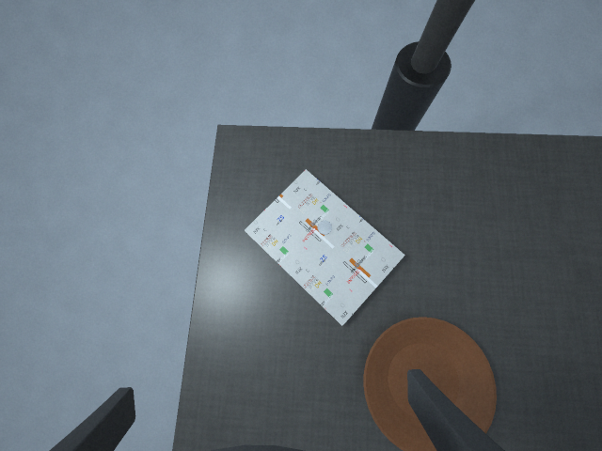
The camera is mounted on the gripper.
please estimate depth for the point at (542, 63)
Measure in inches. -> 55.8
What is the Euclidean distance between the coin at (324, 227) and the plate at (443, 366), in inches? -> 9.5
From this vantage point, how far off is the plate at (443, 366), in inches? -> 15.1
Estimate the camera's range to the book at (324, 257). Measure in inches. -> 16.0
The coin at (324, 227): less than 6.9 inches from camera? -> no
Estimate depth: the point at (239, 225). Measure in inches. -> 17.4
